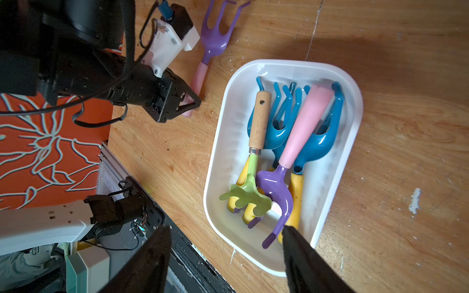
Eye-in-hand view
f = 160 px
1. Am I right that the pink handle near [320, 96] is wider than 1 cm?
yep
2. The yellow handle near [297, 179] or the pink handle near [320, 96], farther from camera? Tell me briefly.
The yellow handle is deeper.
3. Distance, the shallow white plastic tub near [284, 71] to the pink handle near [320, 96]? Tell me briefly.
~5.2 cm
